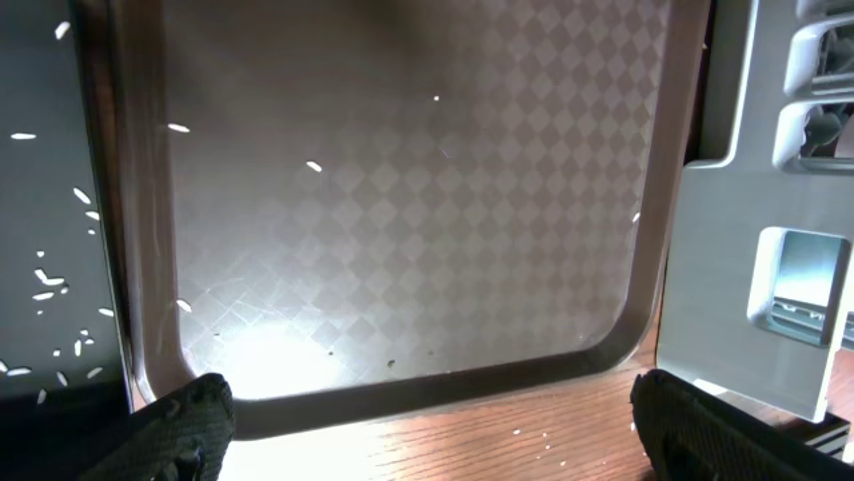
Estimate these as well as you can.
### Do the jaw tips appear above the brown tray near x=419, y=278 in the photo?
no

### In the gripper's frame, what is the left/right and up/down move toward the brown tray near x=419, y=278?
left: 0.5 centimeters; down: 4.7 centimeters

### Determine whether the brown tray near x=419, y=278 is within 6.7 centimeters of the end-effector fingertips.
no

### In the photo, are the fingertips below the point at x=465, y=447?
no

